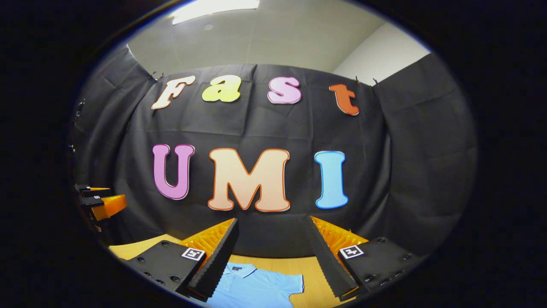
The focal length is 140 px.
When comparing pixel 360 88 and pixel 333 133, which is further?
pixel 360 88

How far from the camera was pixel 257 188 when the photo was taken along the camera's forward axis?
1.836ft

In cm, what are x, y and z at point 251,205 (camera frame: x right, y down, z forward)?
(-9.3, 22.9, 54.3)

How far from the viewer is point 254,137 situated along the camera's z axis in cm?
63.4

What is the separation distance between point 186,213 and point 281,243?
18.85 inches

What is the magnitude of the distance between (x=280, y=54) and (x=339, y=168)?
2.91 m

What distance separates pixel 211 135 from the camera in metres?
0.58

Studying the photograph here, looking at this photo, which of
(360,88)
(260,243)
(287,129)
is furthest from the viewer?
(360,88)

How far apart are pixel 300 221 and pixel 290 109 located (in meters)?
0.65

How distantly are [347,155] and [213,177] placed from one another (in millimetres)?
658

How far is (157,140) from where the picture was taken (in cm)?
49.4

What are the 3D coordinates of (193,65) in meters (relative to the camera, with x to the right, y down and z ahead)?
(-1.660, -2.156, 1.811)

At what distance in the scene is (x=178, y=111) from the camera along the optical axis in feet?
1.91

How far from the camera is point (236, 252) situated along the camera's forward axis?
49.7 centimetres

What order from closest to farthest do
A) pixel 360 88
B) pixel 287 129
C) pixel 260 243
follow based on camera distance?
pixel 260 243
pixel 287 129
pixel 360 88

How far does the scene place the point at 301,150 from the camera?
0.64 m

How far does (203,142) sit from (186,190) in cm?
26.0

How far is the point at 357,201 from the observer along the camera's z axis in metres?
0.57

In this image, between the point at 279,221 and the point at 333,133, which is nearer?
the point at 279,221

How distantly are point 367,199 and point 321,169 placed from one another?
13.78 inches

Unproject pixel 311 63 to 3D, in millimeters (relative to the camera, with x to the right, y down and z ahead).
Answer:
(875, -2496, 2387)

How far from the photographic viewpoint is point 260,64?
2.905ft

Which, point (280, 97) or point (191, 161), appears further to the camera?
point (280, 97)
